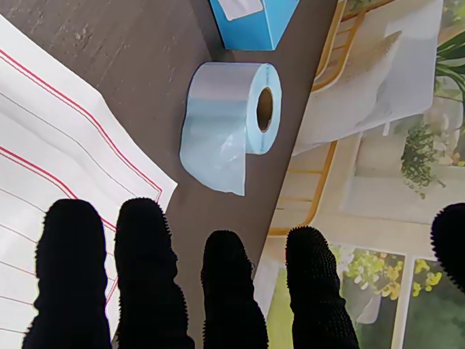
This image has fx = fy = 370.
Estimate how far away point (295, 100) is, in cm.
64.0
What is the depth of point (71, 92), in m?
0.227
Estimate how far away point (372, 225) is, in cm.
52.0
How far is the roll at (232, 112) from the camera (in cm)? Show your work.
Real span ≈ 12.1 cm
Endpoints: (220, 191), (240, 63)
Span in the image = sqrt((240 - 220)^2 + (191 - 63)^2) = 130 px
Distance = focal length * real span / span in the image = 370 * 12.1 / 130 = 34.4 cm
